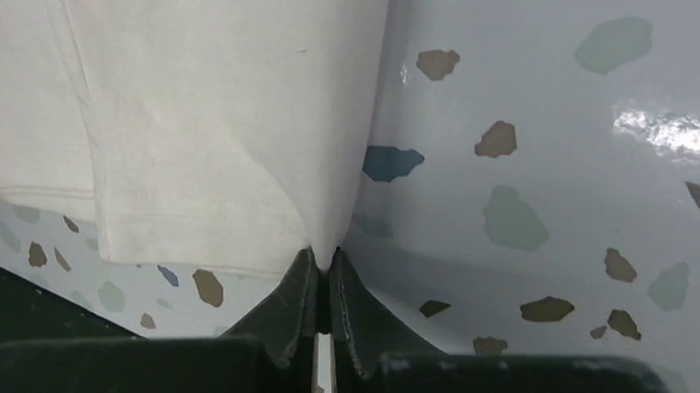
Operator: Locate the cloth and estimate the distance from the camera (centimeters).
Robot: [202, 56], 13.9 centimeters
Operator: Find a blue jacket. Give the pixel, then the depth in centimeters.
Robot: I can't find the blue jacket in this picture.
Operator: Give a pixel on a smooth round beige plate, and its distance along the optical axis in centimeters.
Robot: The camera can't see the smooth round beige plate from here.
